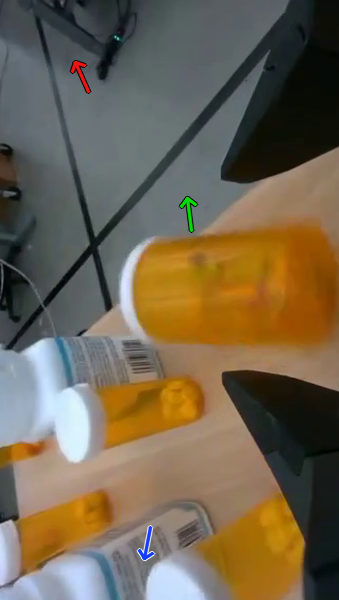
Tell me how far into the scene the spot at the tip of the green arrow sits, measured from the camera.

The spot at the tip of the green arrow appears at a camera distance of 1.53 m.

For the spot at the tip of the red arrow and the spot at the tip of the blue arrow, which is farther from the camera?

Comparing how far the spot at the tip of the red arrow and the spot at the tip of the blue arrow are from the camera, the farther is the spot at the tip of the red arrow.

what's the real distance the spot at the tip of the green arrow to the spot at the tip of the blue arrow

Going straight from the spot at the tip of the green arrow to the spot at the tip of the blue arrow covers 1.52 m.

